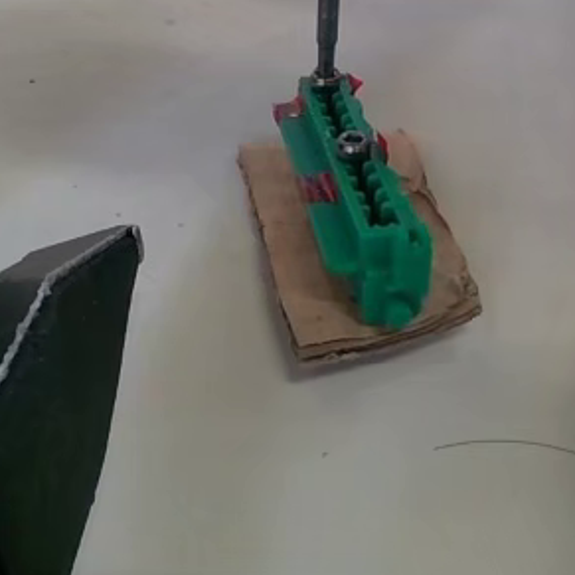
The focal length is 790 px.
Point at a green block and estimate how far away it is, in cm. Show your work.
Pixel: (370, 230)
Opposite edges: (313, 223), (398, 179)
Span in pixels = sqrt((398 - 313)**2 + (223 - 179)**2) = 96 px
Real span ~ 1.3 cm
Depth = focal length * real span / span in pixels = 790 * 1.3 / 96 = 10.7 cm
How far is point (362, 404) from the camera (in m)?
0.101
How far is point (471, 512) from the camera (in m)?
0.091
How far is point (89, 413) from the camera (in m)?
0.083
